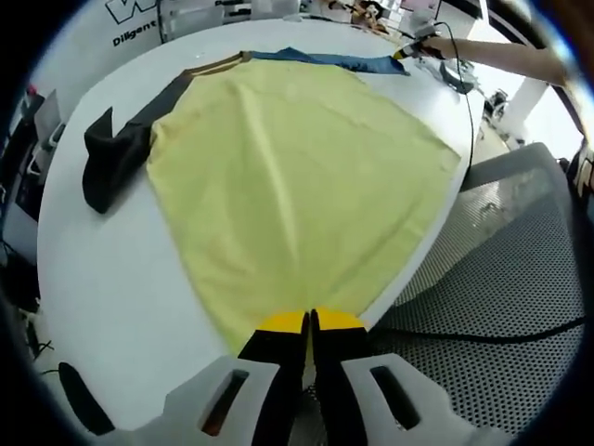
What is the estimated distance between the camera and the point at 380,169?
0.180m

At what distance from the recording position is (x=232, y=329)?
10.8cm

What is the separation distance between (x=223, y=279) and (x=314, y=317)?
0.064 metres

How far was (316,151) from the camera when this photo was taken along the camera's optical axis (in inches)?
6.96

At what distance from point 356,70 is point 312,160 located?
302 mm

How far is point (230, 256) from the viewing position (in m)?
0.127

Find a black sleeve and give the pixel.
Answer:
(111, 158)

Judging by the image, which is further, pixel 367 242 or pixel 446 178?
pixel 446 178

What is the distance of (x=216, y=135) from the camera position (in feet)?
0.561

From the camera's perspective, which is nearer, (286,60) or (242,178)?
(242,178)

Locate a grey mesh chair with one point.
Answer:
[501,279]

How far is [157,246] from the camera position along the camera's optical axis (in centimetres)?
12.4

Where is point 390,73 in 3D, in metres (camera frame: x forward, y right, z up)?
(0.341, 0.214, 0.359)

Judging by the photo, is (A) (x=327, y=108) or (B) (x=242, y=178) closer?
(B) (x=242, y=178)

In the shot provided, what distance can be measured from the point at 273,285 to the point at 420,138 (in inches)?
10.28

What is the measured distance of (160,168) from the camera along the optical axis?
0.148 metres

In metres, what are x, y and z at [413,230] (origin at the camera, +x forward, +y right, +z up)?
(0.157, 0.100, -0.008)

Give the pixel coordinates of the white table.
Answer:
(102,279)

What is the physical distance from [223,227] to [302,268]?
64 mm

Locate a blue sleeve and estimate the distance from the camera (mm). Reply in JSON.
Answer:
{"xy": [343, 61], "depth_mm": 298}

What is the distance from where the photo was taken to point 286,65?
26.2 centimetres
